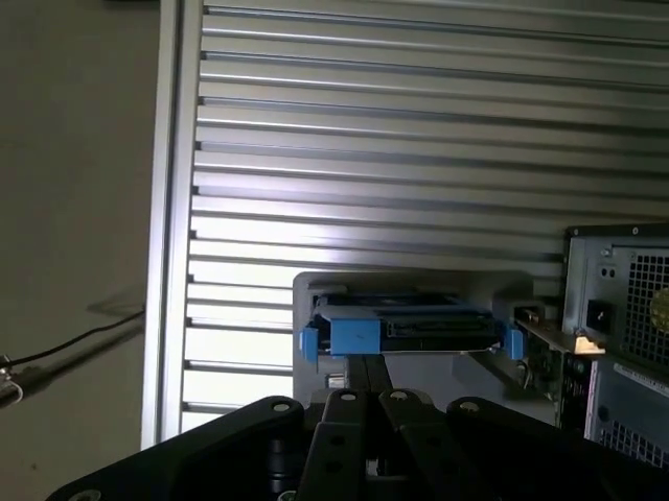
Q1. Which sits further from the lens, the point at <184, 171> or the point at <319, 409>? Answer in a sentence.
A1. Of the point at <319, 409> and the point at <184, 171>, the camera is farther from the point at <184, 171>.

Q2. The point at <305, 251> and the point at <319, 409>: distance? Answer in a sentence.
A2. The distance of the point at <305, 251> from the point at <319, 409> is about 0.257 m.

Q3. Let me know the depth of the point at <471, 359>. Answer in a sentence.
A3. The z-distance from the camera to the point at <471, 359> is 0.362 m.

Q4. Which has the larger distance to the camera, the point at <315, 215> or the point at <373, 366>? Answer in a sentence.
A4. Seen from the camera, of the point at <315, 215> and the point at <373, 366> the further one is the point at <315, 215>.

Q5. Next, the distance between the point at <184, 171> and the point at <471, 359>. Answer in a sentence.
A5. From the point at <184, 171> to the point at <471, 359> it is 0.304 m.

Q6. Find the depth of the point at <601, 269>. Answer in a sentence.
A6. The distance from the camera to the point at <601, 269> is 0.343 m.

